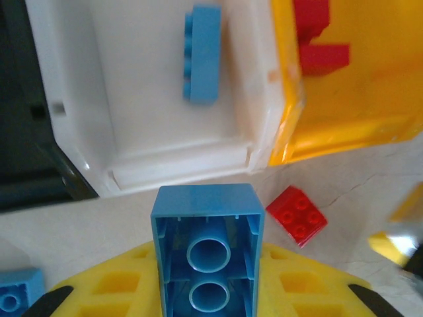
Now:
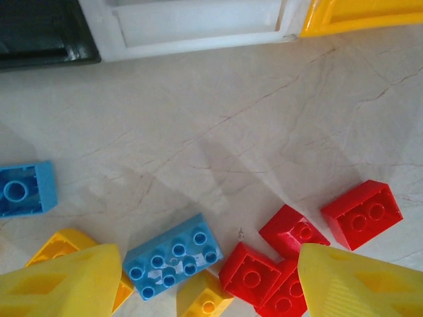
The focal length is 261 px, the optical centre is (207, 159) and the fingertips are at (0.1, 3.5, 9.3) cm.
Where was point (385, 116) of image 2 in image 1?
[337, 220]
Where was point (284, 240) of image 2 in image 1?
out of view
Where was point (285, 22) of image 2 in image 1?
[252, 162]
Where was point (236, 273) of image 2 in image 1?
out of view
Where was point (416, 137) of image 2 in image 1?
[365, 238]
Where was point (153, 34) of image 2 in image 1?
[141, 180]
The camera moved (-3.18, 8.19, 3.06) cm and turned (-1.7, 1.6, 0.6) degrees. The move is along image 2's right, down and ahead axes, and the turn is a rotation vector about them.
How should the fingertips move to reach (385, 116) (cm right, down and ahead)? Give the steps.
In image 1: (337, 220)
Lens distortion: small
Without the rotation = (337, 220) rotated by (1.7, -1.6, -0.6) degrees = (328, 210)
Shift in y = 210 - 116 = 94 px
Pixels from centre = 210 - 159 = 51 px
Depth = (focal length × move down - pixels from centre × move ahead) / shift = (261 × 8.19 - 51 × 3.06) / 94 = (2137.59 - 156.06) / 94 = 1981.53 / 94 = 21.1 cm
Right of the camera ≈ 14.6 cm
Down from the camera ≈ -3.5 cm
From the fingertips = (right, down, depth) - fingertips = (14.6, -3.5, 21.1) - (0.1, 3.5, 9.3) = (14.5, -7.0, 11.8) cm
If I closed now, would that point be between the fingertips? no
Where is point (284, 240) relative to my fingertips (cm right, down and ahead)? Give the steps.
In image 1: out of view, so can't triangulate
Estimated depth ≈ 18.2 cm
Right of the camera = (x - centre x) × depth / focal length = (284 - 207) × 18.2 / 261 = 5.4 cm
Down from the camera = (y - centre y) × depth / focal length = (240 - 159) × 18.2 / 261 = 5.6 cm
From the fingertips = (right, down, depth) - fingertips = (5.4, 5.6, 18.2) - (0.1, 3.5, 9.3) = (5.3, 2.1, 8.9) cm
If I closed now, would that point be between the fingertips? no
